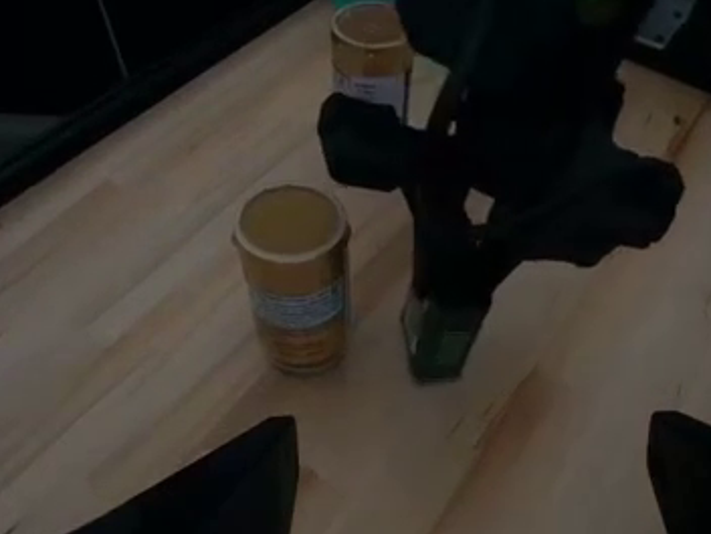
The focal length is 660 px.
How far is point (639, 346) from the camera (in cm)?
44.7
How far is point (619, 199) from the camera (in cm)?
25.9
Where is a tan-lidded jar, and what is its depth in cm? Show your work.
Location: (293, 225)
Edge pixels: (247, 280), (348, 280)
Size in pixels = 348 - 247 = 101 px
Actual size ~ 5.4 cm
Distance = focal length * actual size / size in pixels = 660 * 5.4 / 101 = 35.3 cm
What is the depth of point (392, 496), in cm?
37.5
